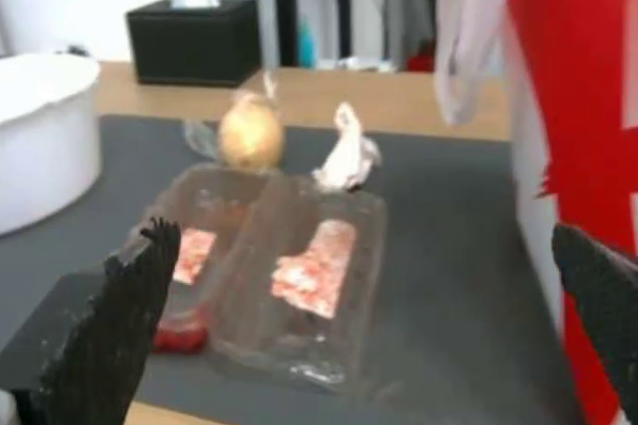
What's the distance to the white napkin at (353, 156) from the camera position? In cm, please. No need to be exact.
50 centimeters.
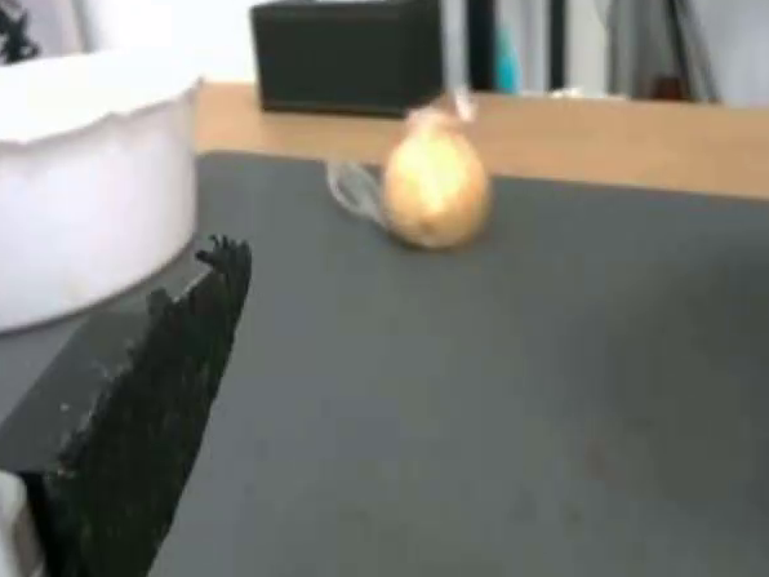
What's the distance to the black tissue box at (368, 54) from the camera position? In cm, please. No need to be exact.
71 centimeters.
